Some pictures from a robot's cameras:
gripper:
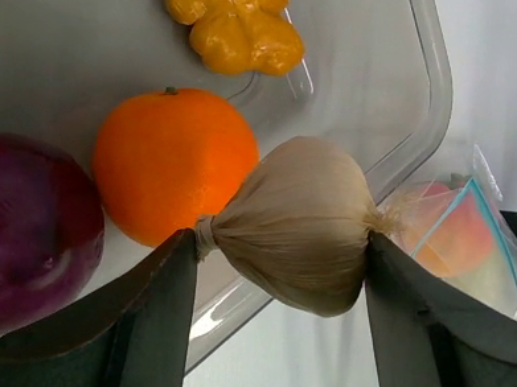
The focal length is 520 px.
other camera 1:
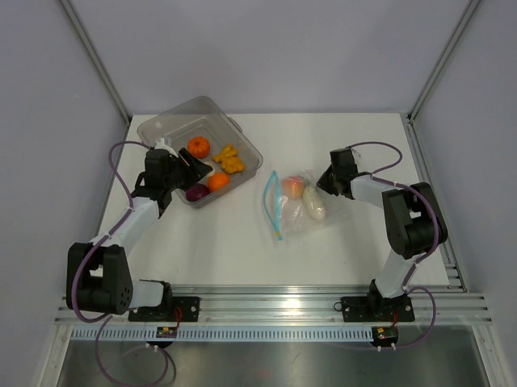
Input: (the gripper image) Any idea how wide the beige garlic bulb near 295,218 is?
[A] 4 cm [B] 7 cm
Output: [A] 4 cm
